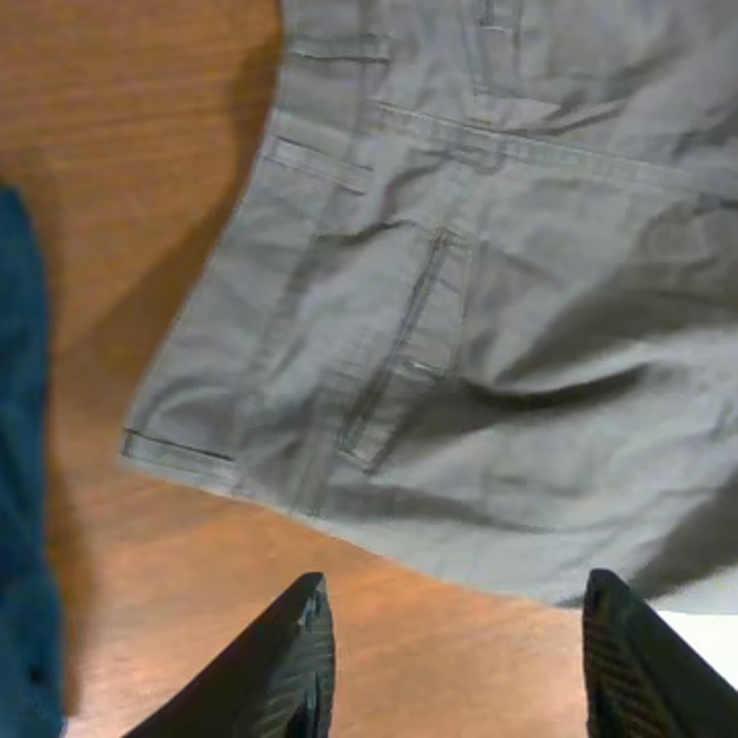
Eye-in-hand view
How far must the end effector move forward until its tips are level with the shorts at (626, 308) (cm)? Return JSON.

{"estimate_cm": 26.4}

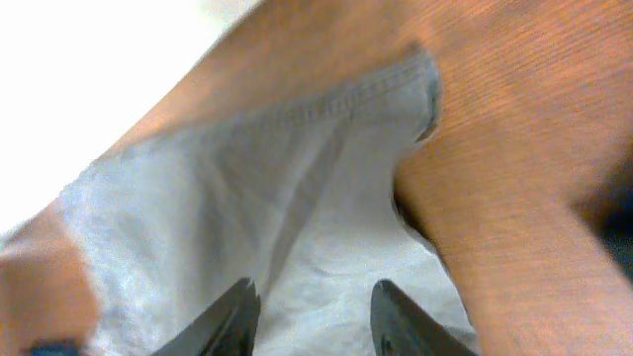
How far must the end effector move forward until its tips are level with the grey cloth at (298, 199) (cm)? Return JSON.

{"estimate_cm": 13.6}

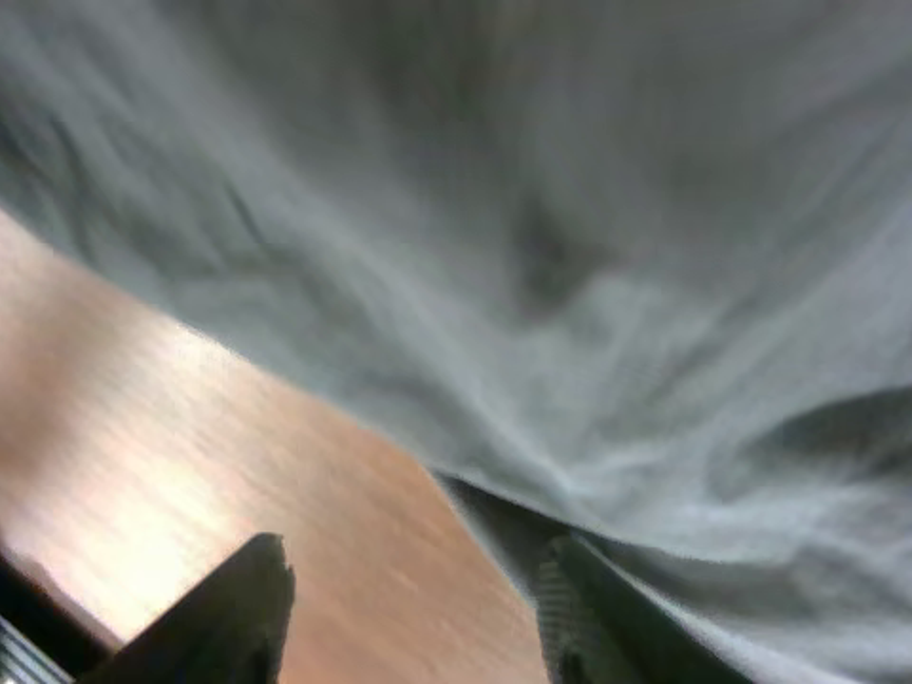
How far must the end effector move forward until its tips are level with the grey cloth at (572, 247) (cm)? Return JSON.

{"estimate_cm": 6.2}

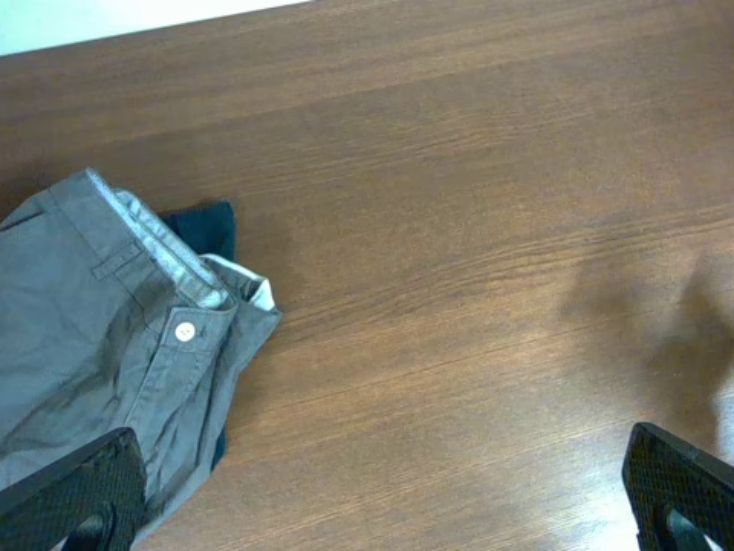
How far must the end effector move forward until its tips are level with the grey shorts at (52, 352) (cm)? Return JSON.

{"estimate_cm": 26.9}

